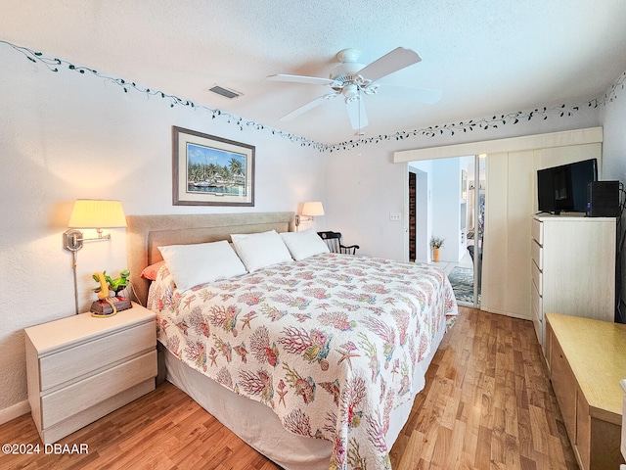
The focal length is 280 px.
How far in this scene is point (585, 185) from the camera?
8.03ft

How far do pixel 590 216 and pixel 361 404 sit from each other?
7.89 ft

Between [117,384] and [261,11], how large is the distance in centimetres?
248

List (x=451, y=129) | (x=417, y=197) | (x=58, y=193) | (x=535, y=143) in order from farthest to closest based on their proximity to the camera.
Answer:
(x=417, y=197) > (x=451, y=129) > (x=535, y=143) > (x=58, y=193)

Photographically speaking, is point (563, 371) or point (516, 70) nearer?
point (563, 371)

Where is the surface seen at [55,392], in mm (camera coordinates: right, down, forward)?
(-1486, 905, 1598)

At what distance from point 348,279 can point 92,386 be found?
1.84 m

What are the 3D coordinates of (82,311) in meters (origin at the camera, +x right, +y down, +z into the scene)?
(-1.77, 0.59, 2.13)

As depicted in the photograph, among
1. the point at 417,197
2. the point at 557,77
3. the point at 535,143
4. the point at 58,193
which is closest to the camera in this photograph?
the point at 58,193

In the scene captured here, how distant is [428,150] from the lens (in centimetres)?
377

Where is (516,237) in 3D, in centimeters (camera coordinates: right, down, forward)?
(245, 3, 333)

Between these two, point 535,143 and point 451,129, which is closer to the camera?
point 535,143

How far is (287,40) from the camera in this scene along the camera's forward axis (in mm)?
1833

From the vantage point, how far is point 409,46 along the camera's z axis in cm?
193

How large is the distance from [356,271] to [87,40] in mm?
2553

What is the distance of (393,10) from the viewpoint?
157 centimetres

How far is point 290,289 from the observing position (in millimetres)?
2004

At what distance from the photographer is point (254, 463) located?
147cm

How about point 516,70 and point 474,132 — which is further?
point 474,132

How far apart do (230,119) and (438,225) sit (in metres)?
5.29

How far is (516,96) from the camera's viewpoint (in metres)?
2.77

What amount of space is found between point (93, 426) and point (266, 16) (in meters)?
2.72

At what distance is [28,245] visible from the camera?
1885 millimetres
